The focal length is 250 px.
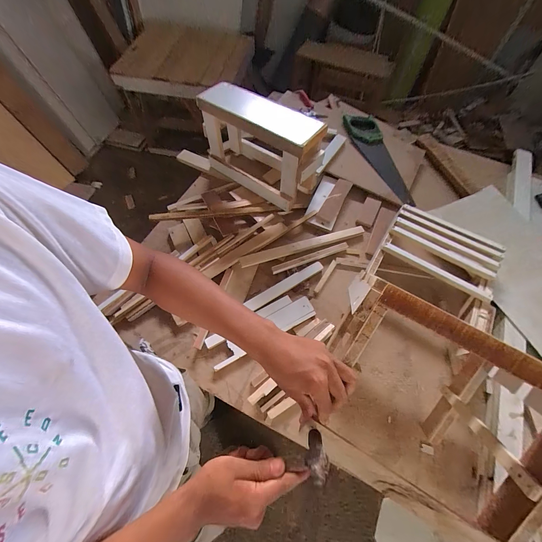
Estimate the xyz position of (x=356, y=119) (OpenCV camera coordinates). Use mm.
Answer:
(313, -553, 908)

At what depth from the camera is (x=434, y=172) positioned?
89.2cm

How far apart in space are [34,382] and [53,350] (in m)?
0.03

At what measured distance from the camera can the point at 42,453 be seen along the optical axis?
21.5cm

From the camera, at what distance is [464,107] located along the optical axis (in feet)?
5.97

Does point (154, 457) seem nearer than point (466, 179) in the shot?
Yes

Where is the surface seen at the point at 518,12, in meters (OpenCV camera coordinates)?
(1.491, -1.560, 1.500)

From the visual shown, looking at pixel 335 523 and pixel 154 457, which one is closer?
pixel 154 457

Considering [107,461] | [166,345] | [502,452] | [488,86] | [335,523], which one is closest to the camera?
[107,461]

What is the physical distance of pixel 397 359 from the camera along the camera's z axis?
64.7cm

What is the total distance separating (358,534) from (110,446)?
1.28 meters

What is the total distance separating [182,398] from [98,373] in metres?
0.22

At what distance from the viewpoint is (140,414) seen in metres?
0.35

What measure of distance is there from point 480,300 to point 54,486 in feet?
2.74

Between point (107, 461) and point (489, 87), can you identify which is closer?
point (107, 461)

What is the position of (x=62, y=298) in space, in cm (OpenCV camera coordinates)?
(-21.5, 2.8, 25.6)

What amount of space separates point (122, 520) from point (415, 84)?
2.55 metres

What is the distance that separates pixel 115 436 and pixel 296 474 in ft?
0.78

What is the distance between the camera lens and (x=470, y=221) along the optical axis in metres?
0.78

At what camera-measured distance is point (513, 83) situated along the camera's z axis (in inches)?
66.27

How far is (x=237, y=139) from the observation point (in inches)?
35.38

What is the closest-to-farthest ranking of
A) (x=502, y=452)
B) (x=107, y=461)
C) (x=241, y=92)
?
(x=107, y=461) < (x=502, y=452) < (x=241, y=92)

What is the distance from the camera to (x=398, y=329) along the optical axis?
678 millimetres
